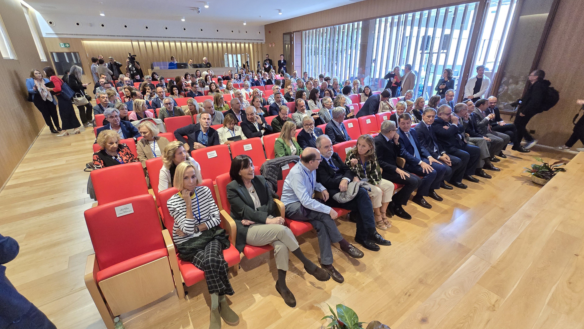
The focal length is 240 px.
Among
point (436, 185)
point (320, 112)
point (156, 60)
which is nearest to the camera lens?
point (436, 185)

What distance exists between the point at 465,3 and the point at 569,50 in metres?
2.66

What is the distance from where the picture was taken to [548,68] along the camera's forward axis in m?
5.30

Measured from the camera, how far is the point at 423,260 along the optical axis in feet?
8.19

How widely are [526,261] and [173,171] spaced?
2.88 metres

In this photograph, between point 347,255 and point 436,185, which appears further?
point 436,185

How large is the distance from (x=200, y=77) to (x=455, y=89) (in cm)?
848

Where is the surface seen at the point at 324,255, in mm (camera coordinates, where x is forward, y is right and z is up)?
(2310, 305, -862)

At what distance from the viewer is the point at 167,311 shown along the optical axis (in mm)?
1988

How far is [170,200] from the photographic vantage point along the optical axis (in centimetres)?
197

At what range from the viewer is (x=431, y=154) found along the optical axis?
377cm

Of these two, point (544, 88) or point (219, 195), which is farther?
point (544, 88)

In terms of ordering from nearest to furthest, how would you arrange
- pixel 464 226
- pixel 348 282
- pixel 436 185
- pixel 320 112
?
1. pixel 348 282
2. pixel 464 226
3. pixel 436 185
4. pixel 320 112

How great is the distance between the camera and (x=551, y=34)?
5174 mm

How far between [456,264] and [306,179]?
170 centimetres

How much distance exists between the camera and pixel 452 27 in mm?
7016

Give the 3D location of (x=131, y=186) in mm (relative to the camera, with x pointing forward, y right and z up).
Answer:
(2527, -1690, -233)

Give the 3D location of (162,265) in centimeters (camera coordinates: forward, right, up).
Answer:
(180, -97, -75)

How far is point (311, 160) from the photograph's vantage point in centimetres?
239

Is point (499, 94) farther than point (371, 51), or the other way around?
point (371, 51)

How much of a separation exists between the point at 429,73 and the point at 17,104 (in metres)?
10.9

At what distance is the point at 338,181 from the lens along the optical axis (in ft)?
8.78

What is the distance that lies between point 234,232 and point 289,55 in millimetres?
13565
